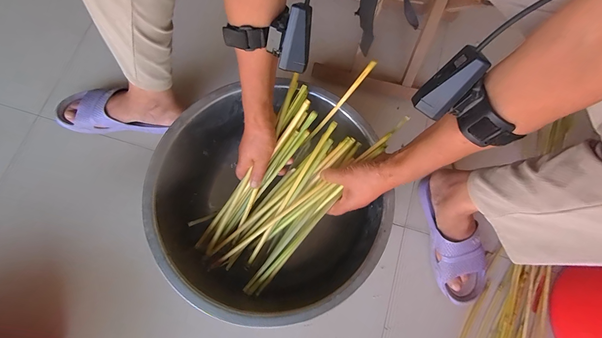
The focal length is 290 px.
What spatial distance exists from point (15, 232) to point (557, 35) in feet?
2.872

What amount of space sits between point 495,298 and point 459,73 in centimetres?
50.4

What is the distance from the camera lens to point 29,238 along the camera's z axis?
22.40 inches

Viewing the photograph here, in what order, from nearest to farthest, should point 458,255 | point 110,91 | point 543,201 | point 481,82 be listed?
point 481,82 → point 543,201 → point 458,255 → point 110,91

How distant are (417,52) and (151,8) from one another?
479 mm

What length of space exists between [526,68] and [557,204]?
0.158 meters

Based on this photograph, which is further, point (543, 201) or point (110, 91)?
point (110, 91)

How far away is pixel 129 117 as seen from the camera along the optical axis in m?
0.563

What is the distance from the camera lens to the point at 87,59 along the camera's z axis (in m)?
0.698

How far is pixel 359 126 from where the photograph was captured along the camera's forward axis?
0.473 meters

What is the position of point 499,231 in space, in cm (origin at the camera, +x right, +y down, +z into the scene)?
(30.9, 9.7, 44.4)

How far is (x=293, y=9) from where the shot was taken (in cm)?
29.9

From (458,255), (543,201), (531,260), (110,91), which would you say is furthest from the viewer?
(110,91)

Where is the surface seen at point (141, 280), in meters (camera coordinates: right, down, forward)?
(-0.360, 0.252, 0.645)

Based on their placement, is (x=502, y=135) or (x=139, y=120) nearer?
(x=502, y=135)

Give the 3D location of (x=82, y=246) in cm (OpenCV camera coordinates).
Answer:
(-45.3, 16.0, 59.2)

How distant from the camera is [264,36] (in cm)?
32.0

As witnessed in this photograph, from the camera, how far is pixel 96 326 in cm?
56.1

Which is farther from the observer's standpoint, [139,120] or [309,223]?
[139,120]

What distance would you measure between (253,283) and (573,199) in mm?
422

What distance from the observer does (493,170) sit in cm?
43.0

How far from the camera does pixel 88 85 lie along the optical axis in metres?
0.719

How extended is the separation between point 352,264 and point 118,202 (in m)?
0.533
